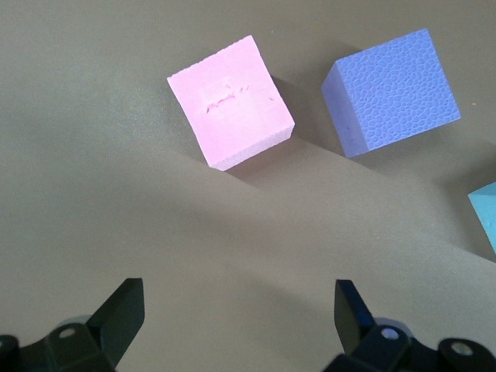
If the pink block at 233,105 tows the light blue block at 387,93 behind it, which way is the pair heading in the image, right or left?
Left
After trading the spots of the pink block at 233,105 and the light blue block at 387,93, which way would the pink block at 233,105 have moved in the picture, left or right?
Right
